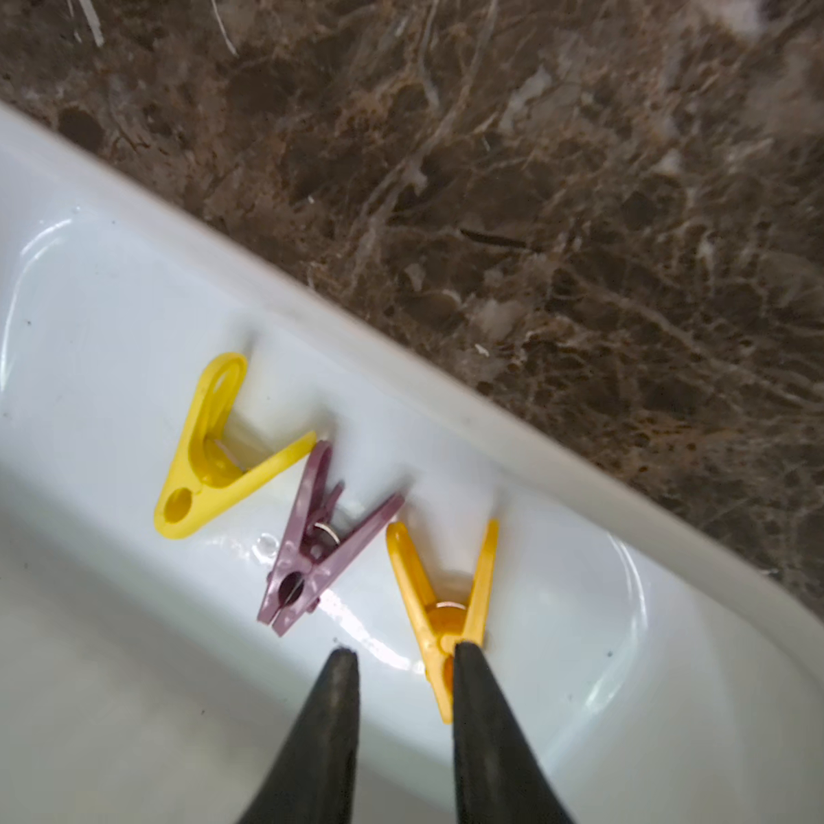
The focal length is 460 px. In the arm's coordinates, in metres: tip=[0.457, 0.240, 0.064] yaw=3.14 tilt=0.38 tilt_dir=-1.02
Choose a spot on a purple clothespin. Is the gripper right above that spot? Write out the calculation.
Purple clothespin: pixel (316, 553)
Where the gripper would land: (433, 579)
Offset right in the image ≈ -0.034 m
Offset up in the image ≈ 0.006 m
Image right, in the arm's axes = (cos(yaw), sin(yaw)) = (cos(3.14), sin(3.14)) = (-1.000, 0.002)
Image up, in the arm's axes = (-sin(yaw), cos(yaw)) = (-0.002, -1.000)
Move = offset right * image right + offset up * image up = -0.034 * (-1.000, 0.002) + 0.006 * (-0.002, -1.000) = (0.034, -0.006) m
Goal = tip + move = (0.457, 0.240) + (0.034, -0.006) = (0.491, 0.234) m
Length of the move = sqrt(0.034^2 + (-0.006)^2) = 0.035 m
Lined up (within 0.02 m)? 0.035 >= 0.02, so no
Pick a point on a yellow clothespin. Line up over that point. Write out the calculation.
Yellow clothespin: pixel (206, 487)
Where the gripper would land: (433, 579)
Offset right in the image ≈ -0.062 m
Offset up in the image ≈ 0.025 m
Image right, in the arm's axes = (cos(yaw), sin(yaw)) = (cos(3.14), sin(3.14)) = (-1.000, 0.002)
Image up, in the arm's axes = (-sin(yaw), cos(yaw)) = (-0.002, -1.000)
Move = offset right * image right + offset up * image up = -0.062 * (-1.000, 0.002) + 0.025 * (-0.002, -1.000) = (0.062, -0.025) m
Goal = tip + move = (0.457, 0.240) + (0.062, -0.025) = (0.519, 0.215) m
Length of the move = sqrt(0.062^2 + (-0.025)^2) = 0.067 m
Lined up before the move (within 0.02 m)? 0.067 >= 0.02, so no
